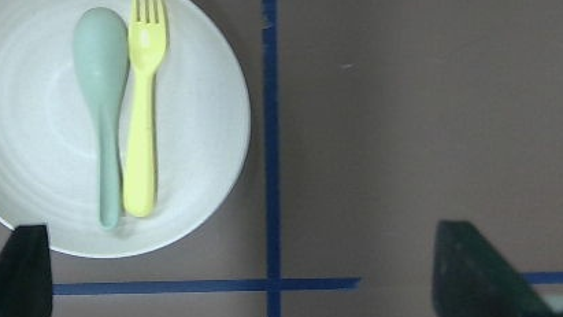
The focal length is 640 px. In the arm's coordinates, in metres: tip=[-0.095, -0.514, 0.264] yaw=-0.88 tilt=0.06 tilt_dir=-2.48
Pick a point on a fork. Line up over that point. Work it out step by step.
Fork: at (148, 29)
Where the gripper would land: (222, 40)
Error right in the image ~ -0.047 m
Error up in the image ~ 0.005 m
Image right, in the arm's axes = (cos(yaw), sin(yaw)) = (cos(-0.88), sin(-0.88)) = (0.637, -0.771)
Image up, in the arm's axes = (-sin(yaw), cos(yaw)) = (0.771, 0.637)
Move = error right * image right + error up * image up = -0.047 * (0.637, -0.771) + 0.005 * (0.771, 0.637) = (-0.026, 0.039) m
Target = tip + move = (-0.095, -0.514) + (-0.026, 0.039) = (-0.121, -0.475) m
Length of the move = sqrt((-0.026)**2 + 0.039**2) = 0.047 m
Lined up before moving (within 0.02 m)? 0.047 >= 0.02, so no
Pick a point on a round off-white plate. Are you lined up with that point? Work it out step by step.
Round off-white plate: at (14, 115)
Where the gripper would land: (222, 40)
Error right in the image ~ -0.142 m
Error up in the image ~ -0.054 m
Image right, in the arm's axes = (cos(yaw), sin(yaw)) = (cos(-0.88), sin(-0.88)) = (0.637, -0.771)
Image up, in the arm's axes = (-sin(yaw), cos(yaw)) = (0.771, 0.637)
Move = error right * image right + error up * image up = -0.142 * (0.637, -0.771) + (-0.054) * (0.771, 0.637) = (-0.132, 0.075) m
Target = tip + move = (-0.095, -0.514) + (-0.132, 0.075) = (-0.227, -0.439) m
Length of the move = sqrt((-0.132)**2 + 0.075**2) = 0.152 m
Lined up (within 0.02 m)? 0.152 >= 0.02, so no
